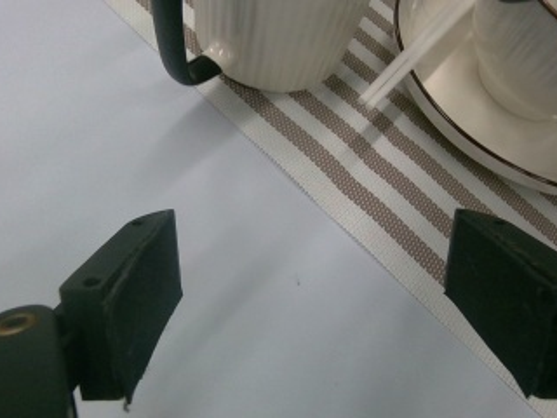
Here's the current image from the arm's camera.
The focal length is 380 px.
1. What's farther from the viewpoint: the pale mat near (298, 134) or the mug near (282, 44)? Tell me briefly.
Looks like the pale mat.
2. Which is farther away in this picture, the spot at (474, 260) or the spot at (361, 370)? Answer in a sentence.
The spot at (361, 370) is further away.
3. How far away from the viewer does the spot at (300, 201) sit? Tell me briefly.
Looks like 7.3 inches.
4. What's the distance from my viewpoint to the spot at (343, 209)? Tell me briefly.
Depth: 7.4 inches.
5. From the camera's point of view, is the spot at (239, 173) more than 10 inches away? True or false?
False.
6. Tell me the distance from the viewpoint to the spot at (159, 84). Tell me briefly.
Approximately 7.8 inches.
